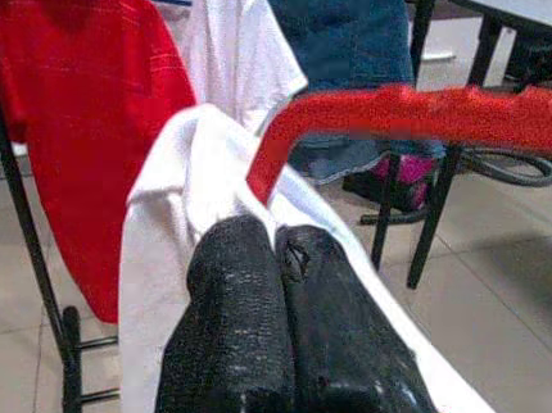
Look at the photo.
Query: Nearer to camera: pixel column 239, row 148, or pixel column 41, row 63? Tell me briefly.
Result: Looks like pixel column 239, row 148.
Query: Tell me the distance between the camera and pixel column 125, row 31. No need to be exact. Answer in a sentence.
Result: It's 0.59 meters away.
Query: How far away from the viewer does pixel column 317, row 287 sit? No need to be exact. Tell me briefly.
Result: About 0.07 meters.
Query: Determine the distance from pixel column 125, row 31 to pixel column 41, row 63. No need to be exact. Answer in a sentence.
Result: The distance is about 0.14 meters.
